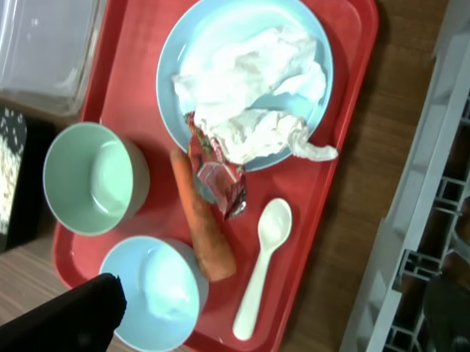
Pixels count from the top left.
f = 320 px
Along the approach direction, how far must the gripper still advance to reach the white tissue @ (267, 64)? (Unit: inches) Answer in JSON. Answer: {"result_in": 9.3}
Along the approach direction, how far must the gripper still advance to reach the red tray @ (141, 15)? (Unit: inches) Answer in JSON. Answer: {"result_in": 13.4}
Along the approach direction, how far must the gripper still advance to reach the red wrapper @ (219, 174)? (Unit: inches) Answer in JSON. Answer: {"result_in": 8.3}
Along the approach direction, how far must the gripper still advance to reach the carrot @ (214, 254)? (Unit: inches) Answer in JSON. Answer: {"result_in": 7.1}
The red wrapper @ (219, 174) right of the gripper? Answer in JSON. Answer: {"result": false}
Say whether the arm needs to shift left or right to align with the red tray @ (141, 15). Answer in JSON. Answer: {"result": "left"}
